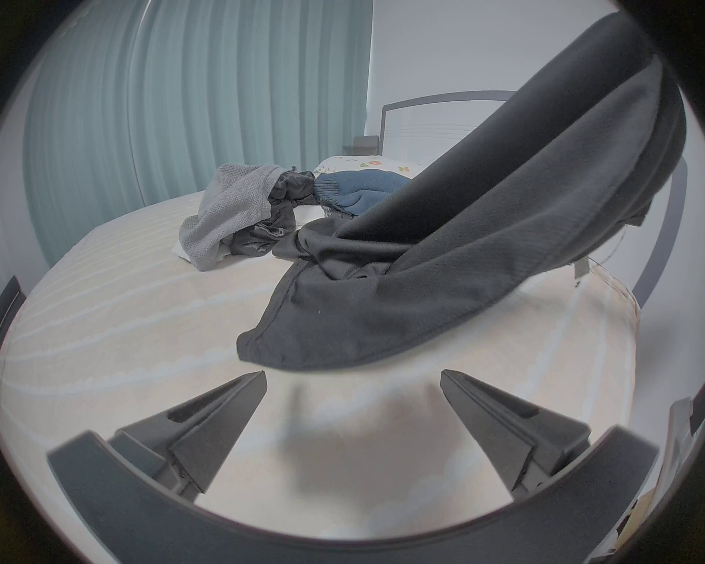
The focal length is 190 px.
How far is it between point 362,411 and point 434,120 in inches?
42.43

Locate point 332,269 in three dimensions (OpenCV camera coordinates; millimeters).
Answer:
(-20, -14, 206)

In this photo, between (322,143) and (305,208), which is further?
(322,143)

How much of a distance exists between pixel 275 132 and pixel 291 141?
0.12 meters

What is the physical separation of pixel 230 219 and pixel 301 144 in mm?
1337

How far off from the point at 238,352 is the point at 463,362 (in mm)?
194

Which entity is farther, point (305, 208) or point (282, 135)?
point (282, 135)

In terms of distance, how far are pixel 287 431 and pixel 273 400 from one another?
0.03 metres

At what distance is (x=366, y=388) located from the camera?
12.8 centimetres

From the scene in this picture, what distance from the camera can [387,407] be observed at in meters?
0.12

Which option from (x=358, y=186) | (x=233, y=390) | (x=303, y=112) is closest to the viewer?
(x=233, y=390)

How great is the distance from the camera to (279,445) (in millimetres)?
92

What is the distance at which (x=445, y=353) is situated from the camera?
0.498ft

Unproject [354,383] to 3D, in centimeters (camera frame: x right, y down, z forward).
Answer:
(0.2, 7.6, 13.1)

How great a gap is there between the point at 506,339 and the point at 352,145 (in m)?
1.64

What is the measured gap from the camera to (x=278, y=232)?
292 millimetres

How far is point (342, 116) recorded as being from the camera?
1180 millimetres

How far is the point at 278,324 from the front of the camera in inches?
6.52

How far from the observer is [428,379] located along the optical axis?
0.436 ft

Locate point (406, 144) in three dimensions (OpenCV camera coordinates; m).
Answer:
(0.303, -0.753, 0.887)

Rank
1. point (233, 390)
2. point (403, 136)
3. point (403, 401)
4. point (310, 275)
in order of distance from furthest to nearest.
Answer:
point (403, 136), point (310, 275), point (403, 401), point (233, 390)

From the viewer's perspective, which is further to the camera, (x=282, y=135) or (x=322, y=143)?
(x=322, y=143)

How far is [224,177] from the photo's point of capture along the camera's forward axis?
0.25m
